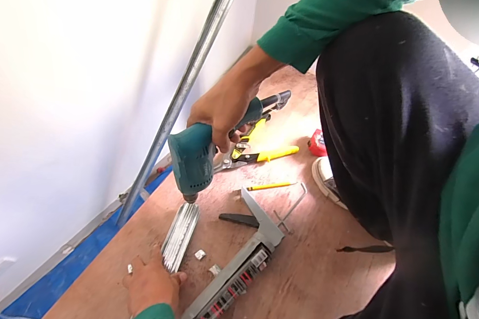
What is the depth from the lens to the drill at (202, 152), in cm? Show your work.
Opposite edges: (288, 90), (184, 199)
Physical size across the line of sight ≈ 28.1 cm
Size in the image = √((288 − 184)² + (199 − 90)²) = 151 px
Focal length ≈ 270 px
Depth = focal length × physical size / size in the image = 270 × 28.1 / 151 = 50.2 cm
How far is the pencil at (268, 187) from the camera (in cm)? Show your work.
Opposite edges: (246, 189), (296, 182)
Physical size across the line of sight ≈ 12.6 cm
Size in the image = √((296 − 246)² + (189 − 182)²) = 50 px
Depth = focal length × physical size / size in the image = 270 × 12.6 / 50 = 68.0 cm
